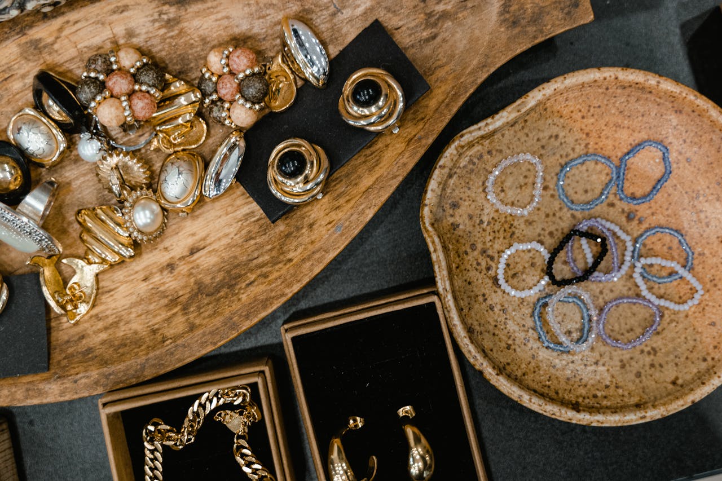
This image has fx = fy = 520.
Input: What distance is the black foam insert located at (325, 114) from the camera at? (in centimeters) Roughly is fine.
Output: 19 centimeters.
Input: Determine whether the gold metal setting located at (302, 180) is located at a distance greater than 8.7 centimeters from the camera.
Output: Yes.
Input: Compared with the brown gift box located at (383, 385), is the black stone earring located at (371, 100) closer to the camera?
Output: Yes.
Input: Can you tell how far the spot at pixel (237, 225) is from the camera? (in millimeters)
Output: 194 millimeters.
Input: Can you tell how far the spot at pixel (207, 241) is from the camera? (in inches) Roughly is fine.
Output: 8 inches.
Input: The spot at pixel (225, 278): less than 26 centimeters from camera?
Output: Yes.
